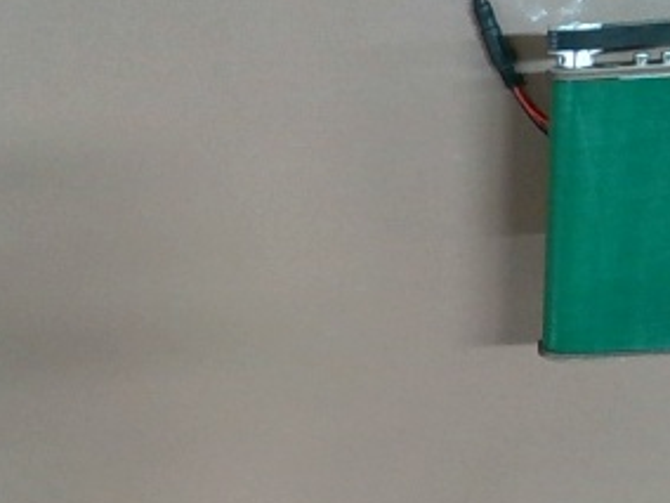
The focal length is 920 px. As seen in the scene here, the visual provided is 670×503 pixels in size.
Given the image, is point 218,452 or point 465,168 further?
point 218,452

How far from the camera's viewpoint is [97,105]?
530 millimetres

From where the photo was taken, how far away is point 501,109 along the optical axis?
0.546 m

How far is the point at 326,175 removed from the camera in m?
0.551

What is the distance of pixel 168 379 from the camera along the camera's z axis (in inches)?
23.00

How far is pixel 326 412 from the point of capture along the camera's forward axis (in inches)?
23.53

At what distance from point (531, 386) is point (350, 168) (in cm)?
18.7

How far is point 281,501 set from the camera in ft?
2.022

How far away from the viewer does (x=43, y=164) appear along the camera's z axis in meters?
0.539

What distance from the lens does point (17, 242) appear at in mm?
551

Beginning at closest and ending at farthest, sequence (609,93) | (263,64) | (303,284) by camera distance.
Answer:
(609,93) < (263,64) < (303,284)

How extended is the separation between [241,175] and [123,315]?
11.7 centimetres

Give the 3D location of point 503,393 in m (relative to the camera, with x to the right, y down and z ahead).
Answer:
(0.109, 0.092, 0.600)

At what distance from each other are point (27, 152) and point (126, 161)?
0.059 m

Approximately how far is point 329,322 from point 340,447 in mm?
90

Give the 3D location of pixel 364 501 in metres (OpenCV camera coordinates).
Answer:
(0.020, 0.171, 0.620)

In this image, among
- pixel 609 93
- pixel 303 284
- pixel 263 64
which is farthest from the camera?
pixel 303 284

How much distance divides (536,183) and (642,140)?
3.27 inches

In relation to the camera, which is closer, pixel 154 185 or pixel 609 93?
pixel 609 93

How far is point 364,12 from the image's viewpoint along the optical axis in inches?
20.66

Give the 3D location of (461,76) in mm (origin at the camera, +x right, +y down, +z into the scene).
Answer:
(71, -100, 539)

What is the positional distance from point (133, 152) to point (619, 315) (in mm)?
292
